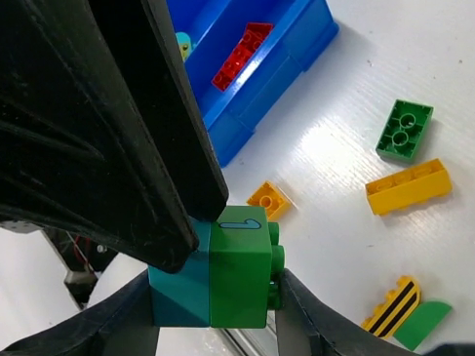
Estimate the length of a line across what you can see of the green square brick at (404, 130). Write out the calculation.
True size ~ 3.2 cm
Edges: (386, 123), (422, 138)
Size in pixels = sqrt((422 - 386)**2 + (138 - 123)**2) = 39 px
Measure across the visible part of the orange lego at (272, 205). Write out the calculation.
True size ~ 3.6 cm
Edges: (257, 190), (281, 215)
Size in pixels = sqrt((281 - 257)**2 + (215 - 190)**2) = 35 px
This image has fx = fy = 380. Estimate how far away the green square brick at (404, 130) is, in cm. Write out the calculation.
Distance from the camera = focal length * true size / size in pixels = 380 * 3.2 / 39 = 31.2 cm
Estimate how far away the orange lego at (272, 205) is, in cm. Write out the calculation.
Distance from the camera = focal length * true size / size in pixels = 380 * 3.6 / 35 = 39.1 cm
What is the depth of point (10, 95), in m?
0.083
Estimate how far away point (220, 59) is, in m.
0.422
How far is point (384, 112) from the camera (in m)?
0.358
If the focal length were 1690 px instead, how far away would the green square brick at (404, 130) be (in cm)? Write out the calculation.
Distance from the camera = focal length * true size / size in pixels = 1690 * 3.2 / 39 = 138.7 cm
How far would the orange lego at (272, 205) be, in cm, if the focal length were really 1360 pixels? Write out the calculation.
Distance from the camera = focal length * true size / size in pixels = 1360 * 3.6 / 35 = 139.9 cm
